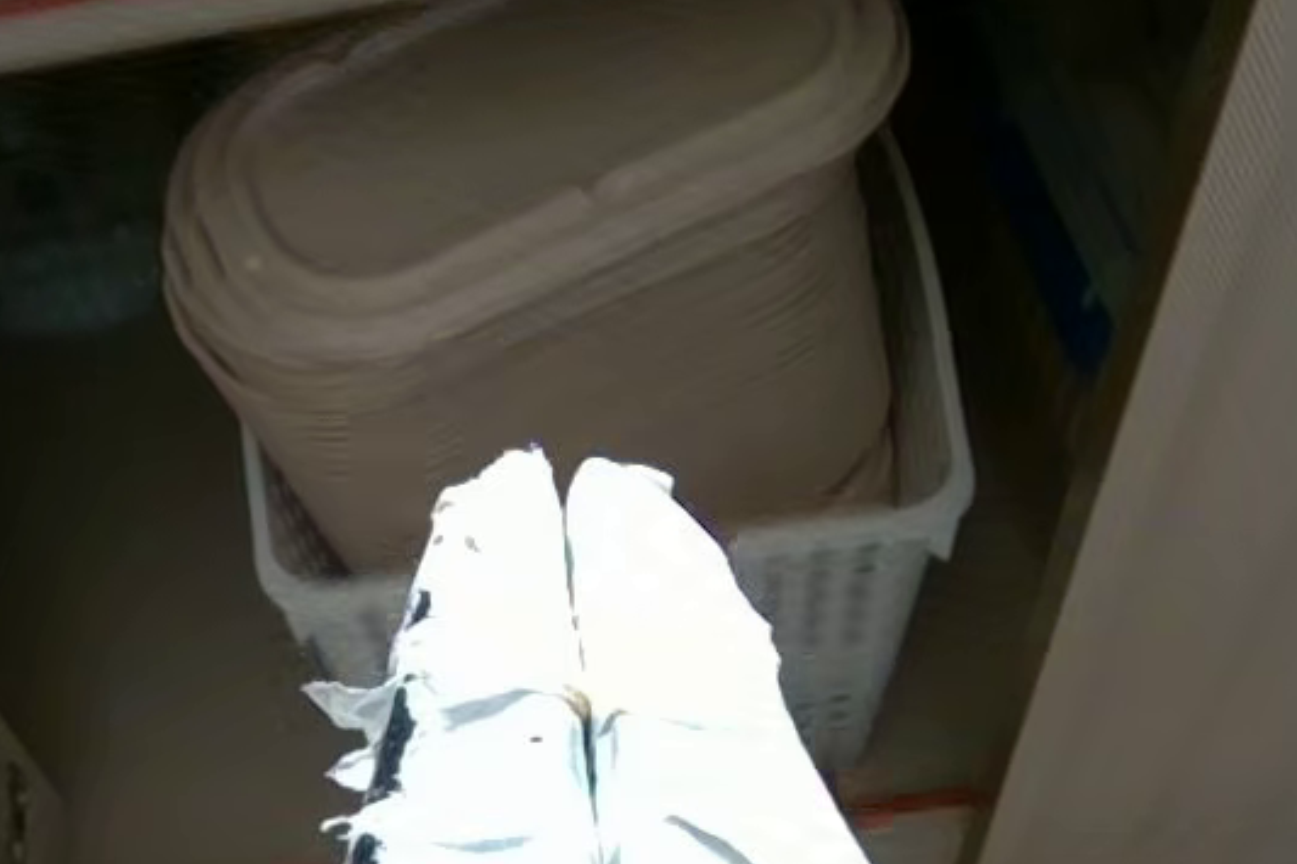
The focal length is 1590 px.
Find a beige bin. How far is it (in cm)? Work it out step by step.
Pixel: (517, 225)
Endpoints: (179, 325), (864, 216)
Size in pixels = √((864 − 179)² + (325 − 216)²) = 694 px
True size ≈ 23.0 cm
Depth = focal length × true size / size in pixels = 1590 × 23.0 / 694 = 52.7 cm
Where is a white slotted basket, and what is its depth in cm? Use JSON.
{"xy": [831, 565], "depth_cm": 56.5}
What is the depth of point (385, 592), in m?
0.566
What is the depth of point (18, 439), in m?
0.910
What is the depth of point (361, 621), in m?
0.582
